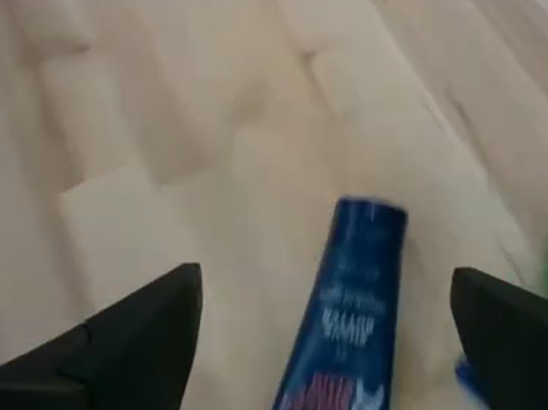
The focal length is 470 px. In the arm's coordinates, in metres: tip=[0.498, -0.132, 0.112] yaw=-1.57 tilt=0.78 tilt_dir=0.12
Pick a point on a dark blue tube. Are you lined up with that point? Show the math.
Dark blue tube: at (342, 329)
Where the gripper would land if it went straight down: (336, 332)
Error right in the image: about 0.002 m
Error up in the image: about 0.001 m
Image right, in the arm's axes = (cos(yaw), sin(yaw)) = (cos(-1.57), sin(-1.57)) = (0.001, -1.000)
Image up, in the arm's axes = (-sin(yaw), cos(yaw)) = (1.000, 0.001)
Move = error right * image right + error up * image up = 0.002 * (0.001, -1.000) + 0.001 * (1.000, 0.001) = (0.001, -0.002) m
New position = tip + move = (0.498, -0.132) + (0.001, -0.002) = (0.499, -0.134) m
Distance to move = sqrt(0.001^2 + (-0.002)^2) = 0.002 m
Lined up (within 0.02 m)? 0.002 < 0.02, so yes
